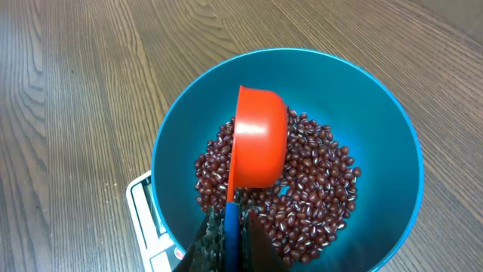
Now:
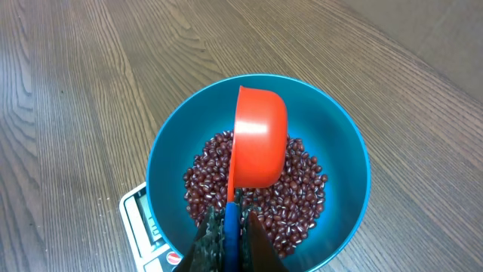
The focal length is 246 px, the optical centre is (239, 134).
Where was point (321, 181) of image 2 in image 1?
[353, 175]
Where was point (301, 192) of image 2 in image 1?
[329, 186]
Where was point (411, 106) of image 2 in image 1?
[459, 93]
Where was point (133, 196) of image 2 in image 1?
[140, 182]
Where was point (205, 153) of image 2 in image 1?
[220, 139]
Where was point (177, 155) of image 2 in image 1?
[188, 139]
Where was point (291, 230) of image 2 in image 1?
[317, 230]
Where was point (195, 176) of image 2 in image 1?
[207, 164]
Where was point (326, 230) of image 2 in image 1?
[357, 232]
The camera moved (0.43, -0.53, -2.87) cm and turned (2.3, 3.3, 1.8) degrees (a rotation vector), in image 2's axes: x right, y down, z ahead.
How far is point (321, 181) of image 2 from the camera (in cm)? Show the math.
Match in image 1: (353, 175)
Lens distortion: small
With the camera's turn undone = (353, 175) rotated by (-2.3, -3.3, -1.8) degrees = (338, 181)
Disparity in x = 338 − 321 = 17 px
Pixels from centre = 338 − 239 = 99 px
Depth = (focal length × move right − pixels from centre × move ahead) / disparity = (246 × 0.43 − 99 × (-2.87)) / 17 = (105.78 − (-284.13)) / 17 = 389.91 / 17 = 22.9 cm
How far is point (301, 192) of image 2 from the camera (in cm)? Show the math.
Match in image 1: (329, 186)
Lens distortion: small
With the camera's turn undone = (329, 186) rotated by (-2.3, -3.3, -1.8) degrees = (316, 193)
Disparity in x = 316 − 301 = 15 px
Pixels from centre = 316 − 239 = 77 px
Depth = (focal length × move right − pixels from centre × move ahead) / disparity = (246 × 0.43 − 77 × (-2.87)) / 15 = (105.78 − (-220.99)) / 15 = 326.77 / 15 = 21.8 cm
